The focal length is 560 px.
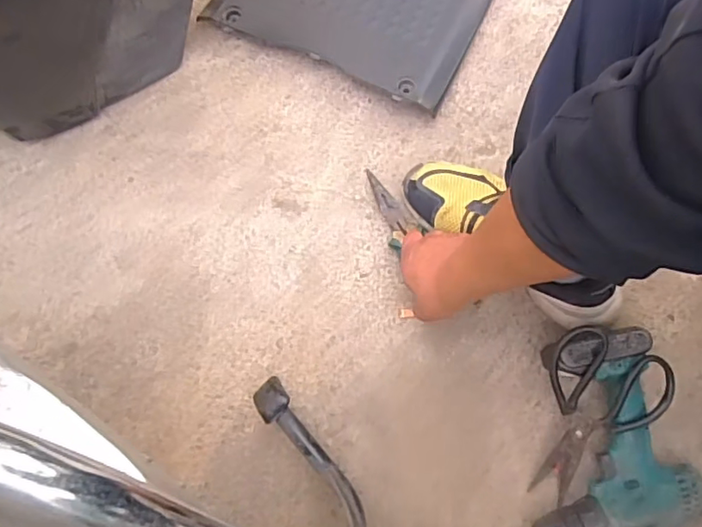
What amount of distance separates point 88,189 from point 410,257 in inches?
17.10

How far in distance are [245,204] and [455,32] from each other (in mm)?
366

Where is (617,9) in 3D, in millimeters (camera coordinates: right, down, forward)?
(166, -157, 324)

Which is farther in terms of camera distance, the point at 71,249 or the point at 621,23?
the point at 71,249

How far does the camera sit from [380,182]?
0.711 m

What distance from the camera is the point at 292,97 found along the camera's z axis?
2.465 feet

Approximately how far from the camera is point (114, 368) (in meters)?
0.681

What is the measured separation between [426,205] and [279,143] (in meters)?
0.217

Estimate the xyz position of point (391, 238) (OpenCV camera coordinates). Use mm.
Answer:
(50, -31, 673)

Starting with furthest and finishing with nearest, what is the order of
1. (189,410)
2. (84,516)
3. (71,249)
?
(71,249)
(189,410)
(84,516)

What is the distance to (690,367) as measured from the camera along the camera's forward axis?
0.629m

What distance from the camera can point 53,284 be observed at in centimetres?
71.5

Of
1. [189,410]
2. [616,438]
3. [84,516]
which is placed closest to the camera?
[84,516]

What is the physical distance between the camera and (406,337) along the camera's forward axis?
655 mm

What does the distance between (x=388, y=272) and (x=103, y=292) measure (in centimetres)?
34.1

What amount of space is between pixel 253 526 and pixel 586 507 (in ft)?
1.094

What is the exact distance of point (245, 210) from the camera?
0.712 m

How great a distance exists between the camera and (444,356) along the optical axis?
643mm

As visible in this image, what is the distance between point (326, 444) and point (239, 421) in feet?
0.325

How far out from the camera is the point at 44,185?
2.483 ft

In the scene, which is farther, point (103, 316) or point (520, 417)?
point (103, 316)

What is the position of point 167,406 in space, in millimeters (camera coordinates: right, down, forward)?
(-199, 155, 660)

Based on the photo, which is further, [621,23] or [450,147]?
[450,147]
